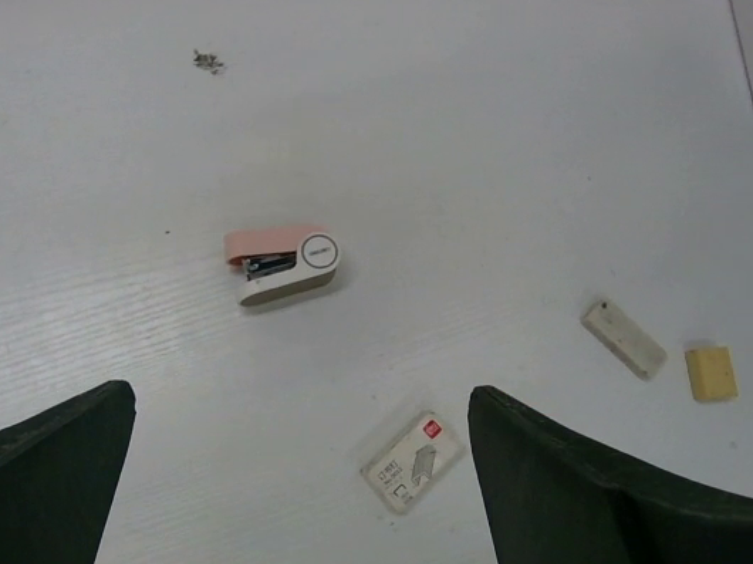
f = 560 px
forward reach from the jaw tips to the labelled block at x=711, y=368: 0.12 meters
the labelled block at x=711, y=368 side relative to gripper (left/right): right
